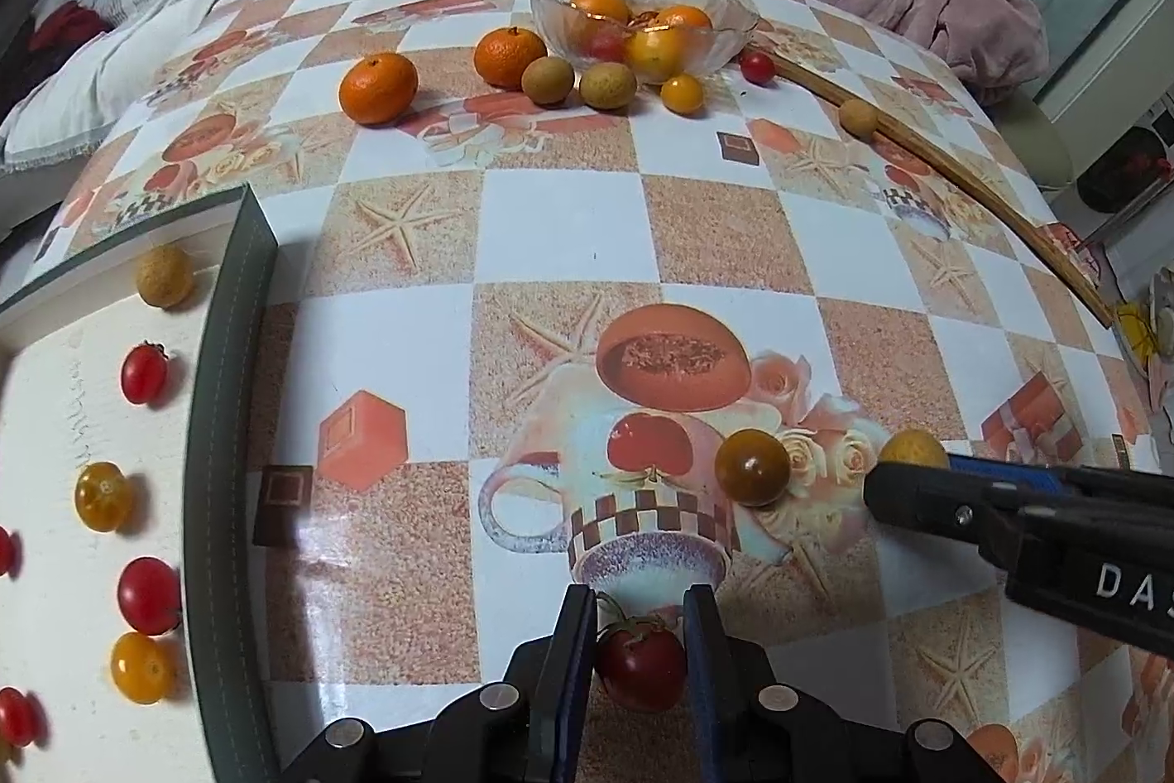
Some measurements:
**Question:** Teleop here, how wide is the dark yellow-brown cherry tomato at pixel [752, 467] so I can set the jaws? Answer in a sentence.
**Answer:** For the dark yellow-brown cherry tomato at pixel [752, 467], the width is 23 mm.

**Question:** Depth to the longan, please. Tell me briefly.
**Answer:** The camera depth at the longan is 231 mm.

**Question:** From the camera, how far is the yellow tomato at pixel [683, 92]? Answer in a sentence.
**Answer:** The z-distance from the camera to the yellow tomato at pixel [683, 92] is 202 mm.

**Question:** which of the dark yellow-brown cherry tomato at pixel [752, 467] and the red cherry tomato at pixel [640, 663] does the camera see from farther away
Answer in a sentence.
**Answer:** When the dark yellow-brown cherry tomato at pixel [752, 467] and the red cherry tomato at pixel [640, 663] are compared by camera distance, the farther is the dark yellow-brown cherry tomato.

